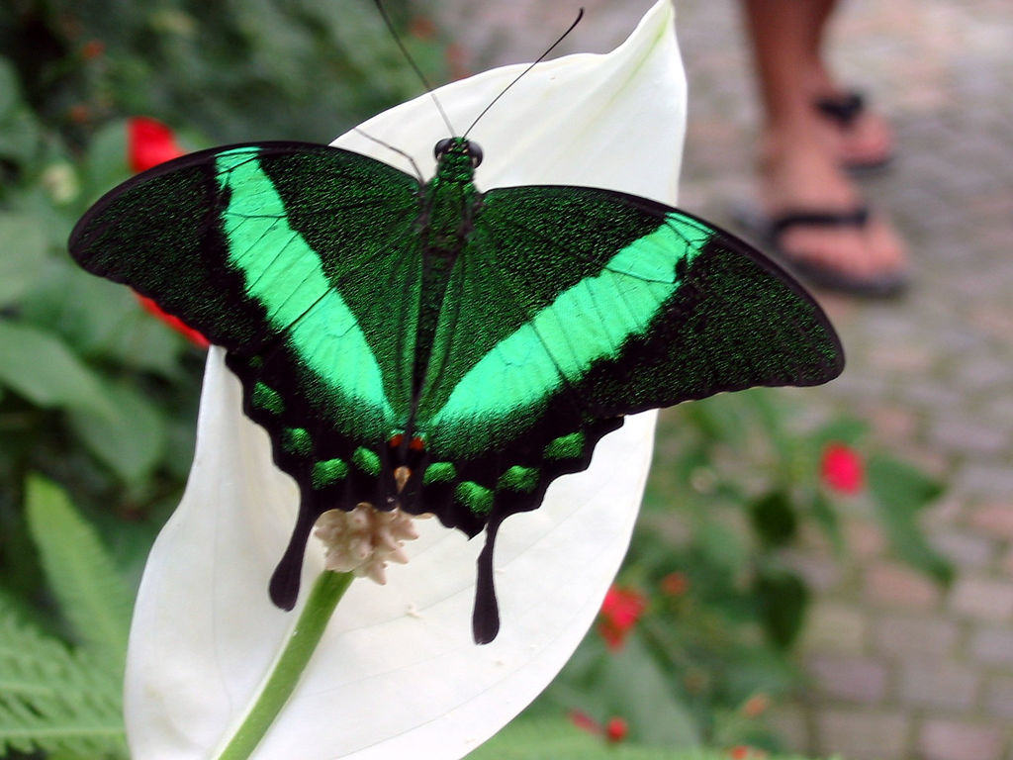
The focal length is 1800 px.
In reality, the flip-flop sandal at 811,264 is 0.3 ft wide.
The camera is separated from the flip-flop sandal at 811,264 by 6.3 ft.
